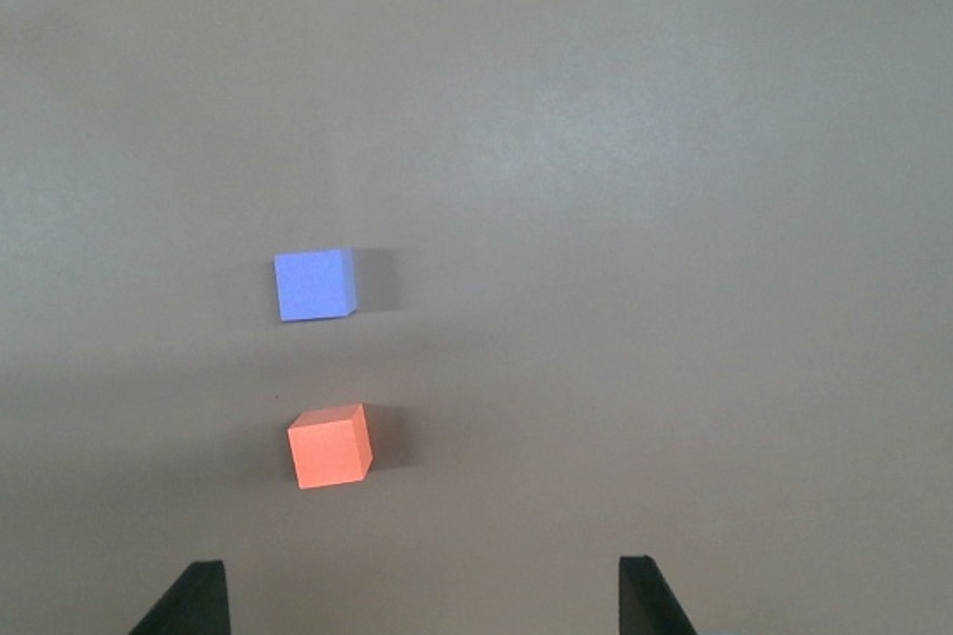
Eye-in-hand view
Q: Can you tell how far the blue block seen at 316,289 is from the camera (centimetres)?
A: 59.8cm
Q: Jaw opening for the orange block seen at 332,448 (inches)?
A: 2.8in
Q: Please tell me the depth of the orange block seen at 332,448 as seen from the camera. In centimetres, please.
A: 62.1cm
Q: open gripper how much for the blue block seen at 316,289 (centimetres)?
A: 6.7cm
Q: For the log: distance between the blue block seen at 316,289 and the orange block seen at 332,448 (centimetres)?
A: 15.0cm
